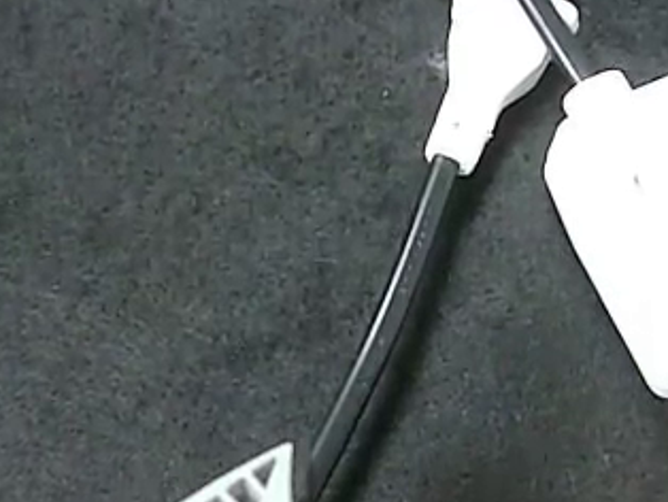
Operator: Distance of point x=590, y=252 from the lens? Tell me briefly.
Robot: Estimated at 0.164 m.
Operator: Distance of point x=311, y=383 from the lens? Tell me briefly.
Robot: Estimated at 0.169 m.
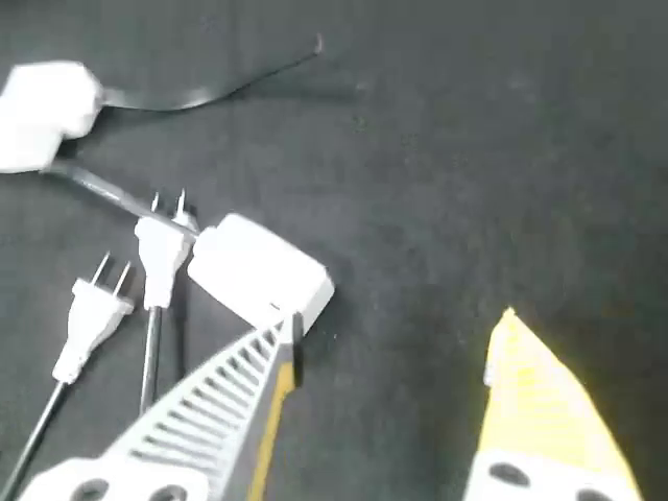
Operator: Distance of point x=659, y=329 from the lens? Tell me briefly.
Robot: Estimated at 0.145 m.
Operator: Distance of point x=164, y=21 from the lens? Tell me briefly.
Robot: Estimated at 0.253 m.
